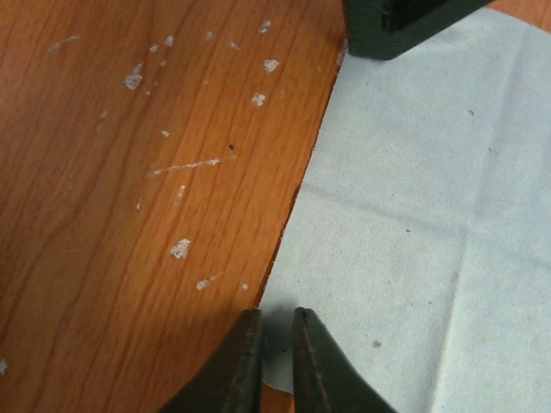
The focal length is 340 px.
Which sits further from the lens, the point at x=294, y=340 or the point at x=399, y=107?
The point at x=399, y=107.
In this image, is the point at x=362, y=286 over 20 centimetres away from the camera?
Nope.
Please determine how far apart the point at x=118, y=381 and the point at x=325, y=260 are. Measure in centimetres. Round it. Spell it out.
Seven centimetres.
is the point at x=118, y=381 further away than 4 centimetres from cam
Yep.
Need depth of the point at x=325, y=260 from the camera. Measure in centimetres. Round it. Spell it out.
Ten centimetres.
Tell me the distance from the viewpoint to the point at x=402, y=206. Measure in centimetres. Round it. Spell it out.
Ten centimetres.
